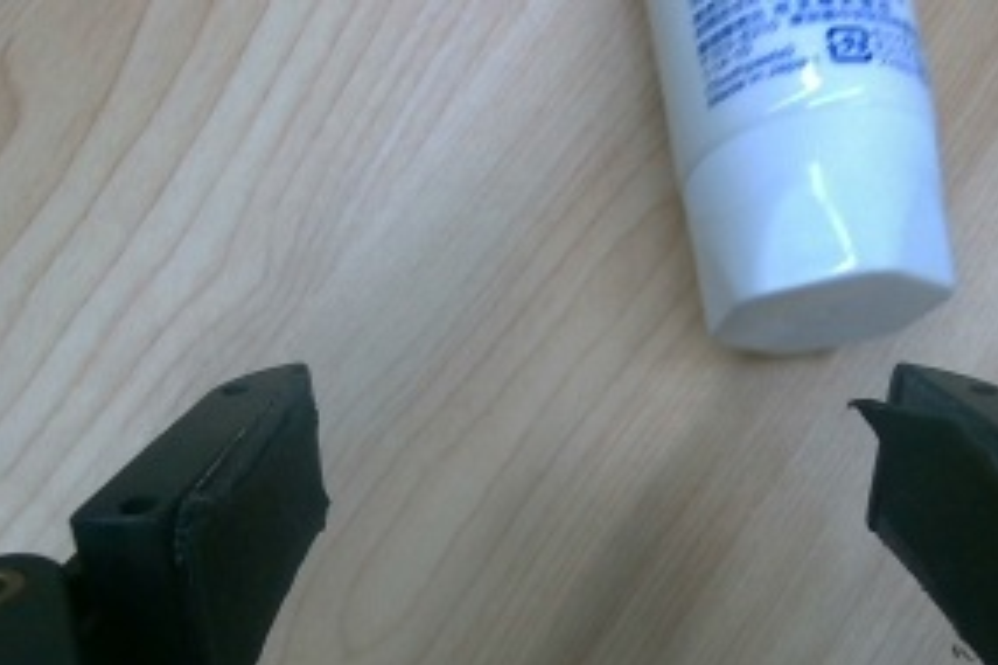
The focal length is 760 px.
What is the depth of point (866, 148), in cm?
10.4
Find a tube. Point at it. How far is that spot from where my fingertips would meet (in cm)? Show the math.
Where the fingertips would meet: at (610, 434), depth ≈ 11.2 cm
Tube: at (793, 75), depth ≈ 10.5 cm
Forward = object depth − fingertip depth = 10.5 − 11.2 = -0.7 cm
Right of the fingertips ≈ 2.5 cm
Down from the fingertips ≈ -5.0 cm
Total distance = √(forward² + right² + down²) = √((-0.7)² + 2.5² + (-5.0)²) = 5.6 cm
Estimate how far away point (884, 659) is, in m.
0.135
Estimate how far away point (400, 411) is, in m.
0.143
